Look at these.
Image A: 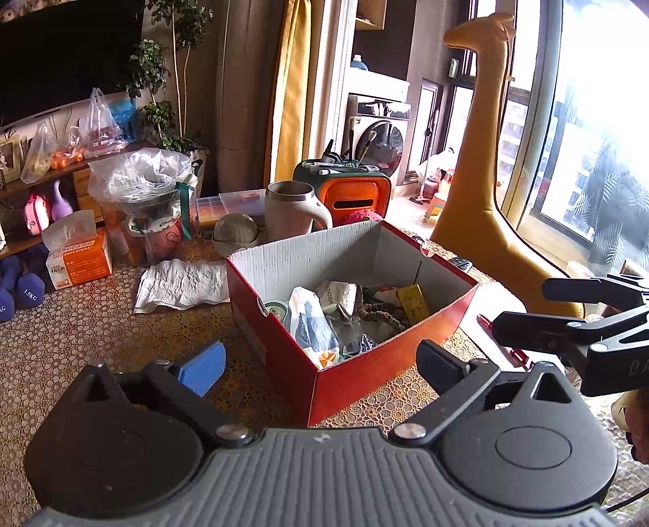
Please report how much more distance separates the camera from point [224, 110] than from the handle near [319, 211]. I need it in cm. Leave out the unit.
102.3

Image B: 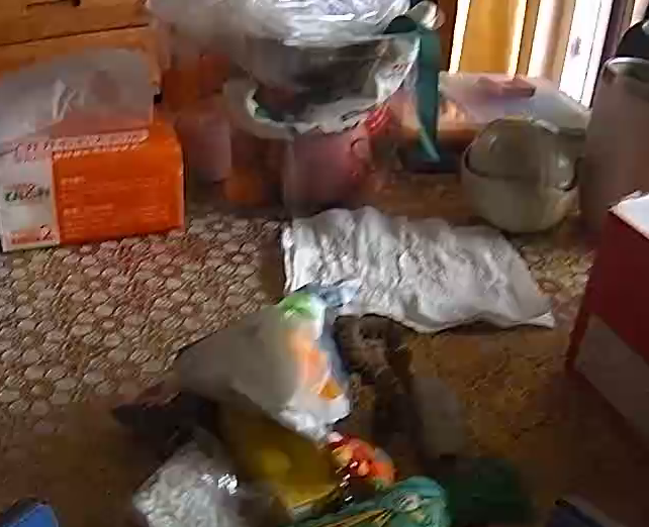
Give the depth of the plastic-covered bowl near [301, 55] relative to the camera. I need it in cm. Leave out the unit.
49.8

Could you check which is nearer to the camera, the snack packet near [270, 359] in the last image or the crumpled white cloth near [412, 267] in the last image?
snack packet

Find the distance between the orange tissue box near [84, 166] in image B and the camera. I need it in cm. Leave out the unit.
47.9

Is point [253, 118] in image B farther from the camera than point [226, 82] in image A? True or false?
False

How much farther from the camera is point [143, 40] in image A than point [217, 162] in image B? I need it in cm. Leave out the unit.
50.7

